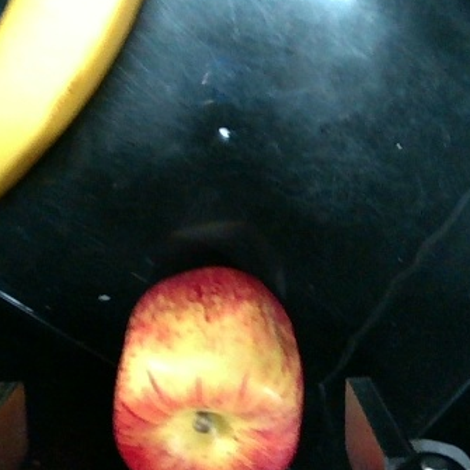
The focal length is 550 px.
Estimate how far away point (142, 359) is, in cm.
17.3
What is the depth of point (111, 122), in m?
0.212
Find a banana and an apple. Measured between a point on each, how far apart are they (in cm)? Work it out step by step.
Banana: at (55, 41), depth ≈ 16.7 cm
Apple: at (208, 404), depth ≈ 16.8 cm
Gap in the image plane ≈ 12.2 cm
Depth gap = 16.8 - 16.7 = 0.1 cm
Straight-line distance = √(gap in the image plane² + depth gap²) = √(12.2² + 0.1²) = 12.2 cm
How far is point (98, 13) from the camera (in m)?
0.167
